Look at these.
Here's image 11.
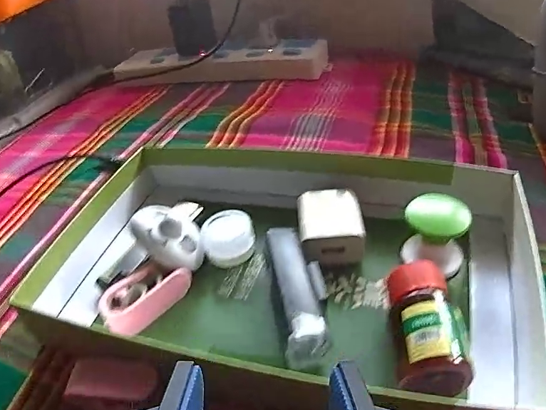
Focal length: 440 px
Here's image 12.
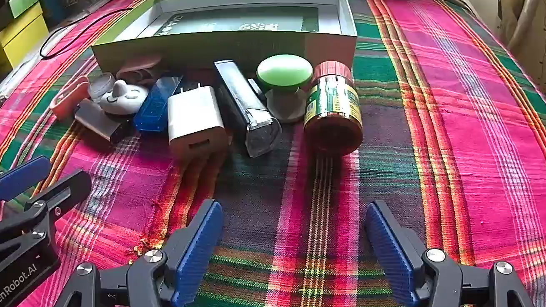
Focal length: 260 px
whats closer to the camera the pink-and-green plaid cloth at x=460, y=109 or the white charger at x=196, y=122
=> the white charger
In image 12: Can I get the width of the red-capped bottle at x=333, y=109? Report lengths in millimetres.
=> 29 mm
